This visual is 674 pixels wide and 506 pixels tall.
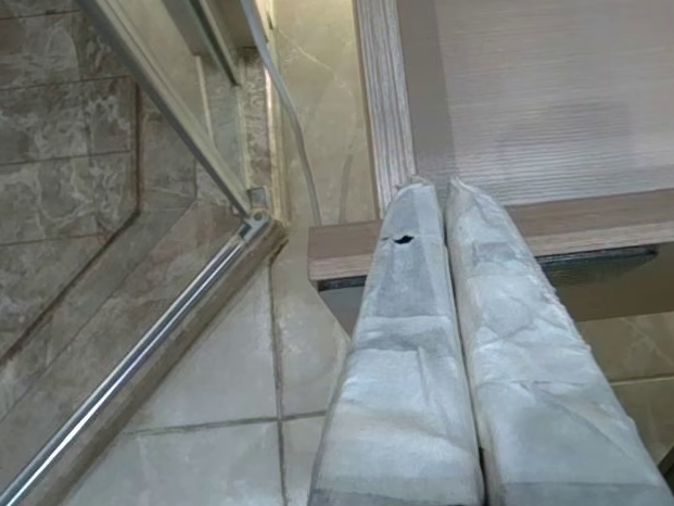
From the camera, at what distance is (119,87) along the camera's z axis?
26.84 inches

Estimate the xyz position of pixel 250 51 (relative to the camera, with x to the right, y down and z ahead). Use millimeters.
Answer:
(-80, -188, 658)

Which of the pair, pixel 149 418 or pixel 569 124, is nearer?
pixel 569 124

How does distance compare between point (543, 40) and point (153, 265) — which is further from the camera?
point (153, 265)

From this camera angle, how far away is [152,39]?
1.274 ft

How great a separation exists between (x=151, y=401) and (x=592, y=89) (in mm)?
441

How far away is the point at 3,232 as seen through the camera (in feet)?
2.13

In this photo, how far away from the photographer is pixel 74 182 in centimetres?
66.0

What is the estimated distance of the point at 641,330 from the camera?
2.010ft

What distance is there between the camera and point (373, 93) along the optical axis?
28.0cm

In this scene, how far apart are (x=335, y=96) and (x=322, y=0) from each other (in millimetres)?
107

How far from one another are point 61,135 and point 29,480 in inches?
12.10

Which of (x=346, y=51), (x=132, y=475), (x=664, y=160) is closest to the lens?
(x=664, y=160)

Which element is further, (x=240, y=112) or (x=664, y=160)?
(x=240, y=112)

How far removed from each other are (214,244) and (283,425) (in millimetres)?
167

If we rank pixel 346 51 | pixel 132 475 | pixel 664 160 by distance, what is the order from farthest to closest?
pixel 346 51, pixel 132 475, pixel 664 160

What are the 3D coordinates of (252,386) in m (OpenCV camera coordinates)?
(-0.073, 0.116, 0.623)

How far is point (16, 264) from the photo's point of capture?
641 millimetres

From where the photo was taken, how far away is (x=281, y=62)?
700 millimetres

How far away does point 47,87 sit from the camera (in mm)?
688

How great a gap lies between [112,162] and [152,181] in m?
0.04

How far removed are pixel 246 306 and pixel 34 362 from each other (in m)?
0.18

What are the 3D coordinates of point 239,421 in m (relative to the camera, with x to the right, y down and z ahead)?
(-0.083, 0.146, 0.616)
